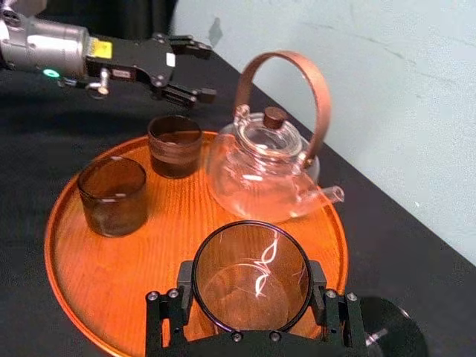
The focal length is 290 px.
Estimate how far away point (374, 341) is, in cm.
27.7
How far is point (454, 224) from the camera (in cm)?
39.1
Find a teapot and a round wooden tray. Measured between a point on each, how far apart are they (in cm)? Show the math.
Teapot: pixel (262, 165), depth ≈ 32.4 cm
Round wooden tray: pixel (101, 277), depth ≈ 27.7 cm
Offset in the image plane ≈ 19.1 cm
Depth offset = 32.4 − 27.7 = 4.7 cm
Distance = √(offset in the image plane² + depth offset²) = √(19.1² + 4.7²) = 19.7 cm
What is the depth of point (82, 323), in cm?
23.2
